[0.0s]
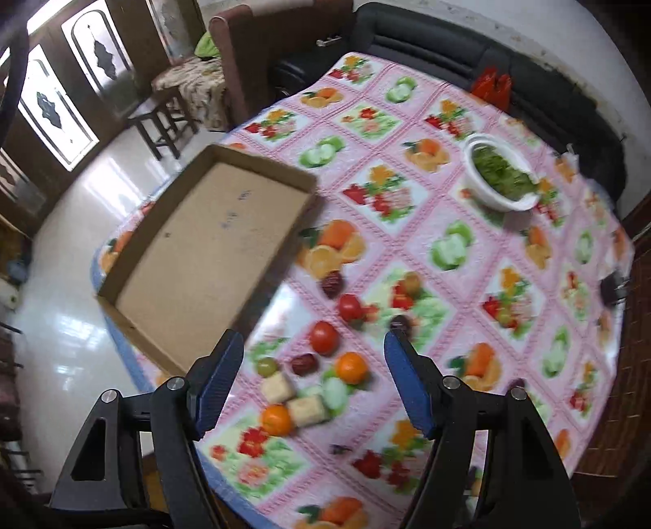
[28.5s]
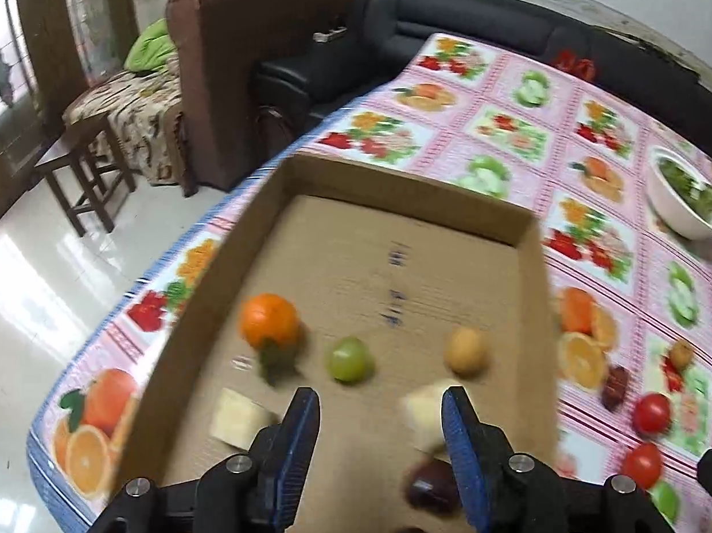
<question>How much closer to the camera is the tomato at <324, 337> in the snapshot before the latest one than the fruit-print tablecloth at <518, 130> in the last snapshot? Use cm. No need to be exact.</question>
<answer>13</answer>
